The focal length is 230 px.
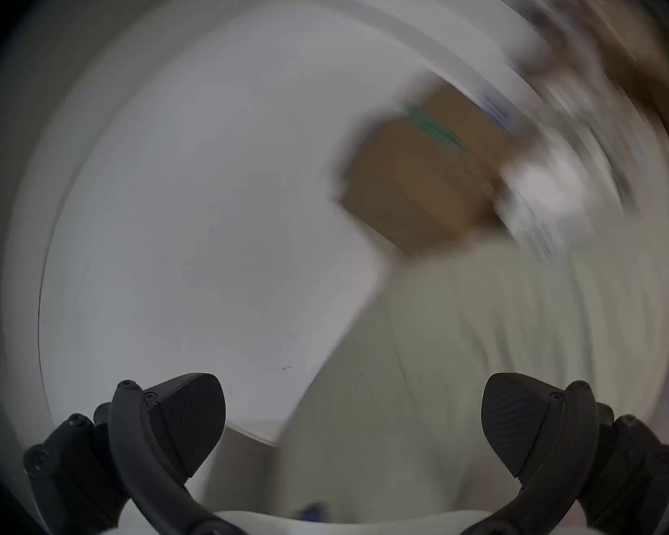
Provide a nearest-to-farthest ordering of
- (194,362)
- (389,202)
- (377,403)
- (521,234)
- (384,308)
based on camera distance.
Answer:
(521,234)
(377,403)
(389,202)
(384,308)
(194,362)

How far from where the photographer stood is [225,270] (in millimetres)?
1212

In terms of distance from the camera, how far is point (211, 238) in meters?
1.207

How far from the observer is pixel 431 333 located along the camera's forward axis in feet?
1.834

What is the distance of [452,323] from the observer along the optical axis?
0.500 metres

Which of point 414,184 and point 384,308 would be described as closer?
point 414,184

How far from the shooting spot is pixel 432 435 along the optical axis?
33.5 centimetres

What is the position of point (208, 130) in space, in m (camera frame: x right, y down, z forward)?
(-0.838, -0.883, 1.199)

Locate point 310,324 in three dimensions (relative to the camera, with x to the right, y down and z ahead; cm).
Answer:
(-13.5, 31.2, 124.1)

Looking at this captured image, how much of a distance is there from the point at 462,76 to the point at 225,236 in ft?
5.941

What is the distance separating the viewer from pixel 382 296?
3.775 feet

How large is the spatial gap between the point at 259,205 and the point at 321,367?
978 mm

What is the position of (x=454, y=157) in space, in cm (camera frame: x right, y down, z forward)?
(38.9, -36.2, 63.4)

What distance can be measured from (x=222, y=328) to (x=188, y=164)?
1.042 meters

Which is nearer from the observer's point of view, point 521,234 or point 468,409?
point 468,409

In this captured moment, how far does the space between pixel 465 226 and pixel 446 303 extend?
0.266 meters

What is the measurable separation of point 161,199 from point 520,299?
1.766 m

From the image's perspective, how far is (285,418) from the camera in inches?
48.88

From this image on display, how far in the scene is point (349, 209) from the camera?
47.84 inches

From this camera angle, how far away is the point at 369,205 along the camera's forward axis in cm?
96.1

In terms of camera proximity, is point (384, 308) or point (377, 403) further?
point (384, 308)

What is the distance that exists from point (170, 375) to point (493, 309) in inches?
68.85

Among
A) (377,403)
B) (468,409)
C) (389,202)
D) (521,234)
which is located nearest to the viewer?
(468,409)
